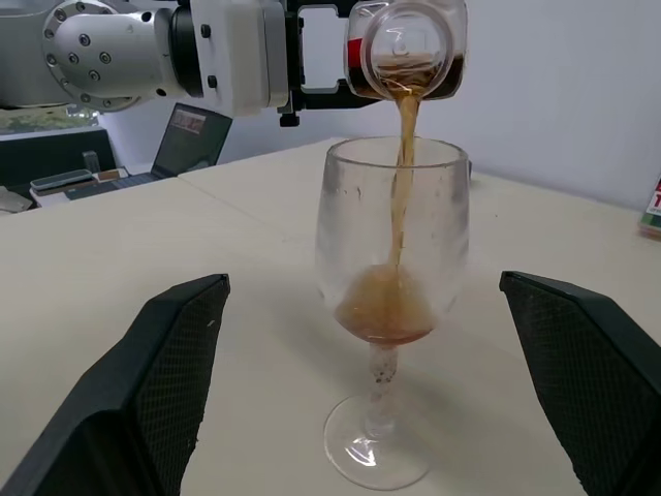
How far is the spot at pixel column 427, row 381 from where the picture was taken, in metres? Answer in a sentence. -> The distance from the camera to the spot at pixel column 427, row 381 is 0.274 m.
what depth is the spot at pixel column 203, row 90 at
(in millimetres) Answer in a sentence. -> The estimated depth of the spot at pixel column 203, row 90 from the camera is 200 mm.
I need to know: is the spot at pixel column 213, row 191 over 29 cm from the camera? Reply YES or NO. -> YES
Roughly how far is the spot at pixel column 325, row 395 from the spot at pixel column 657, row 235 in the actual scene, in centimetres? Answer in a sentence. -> In the real scene, the spot at pixel column 325, row 395 and the spot at pixel column 657, row 235 are separated by 43.7 cm, point to point.
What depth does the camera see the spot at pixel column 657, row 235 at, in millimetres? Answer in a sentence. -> Seen from the camera, the spot at pixel column 657, row 235 lies at a depth of 457 mm.
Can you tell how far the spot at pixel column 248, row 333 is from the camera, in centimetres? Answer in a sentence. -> In camera coordinates, the spot at pixel column 248, row 333 has a depth of 32.4 cm.
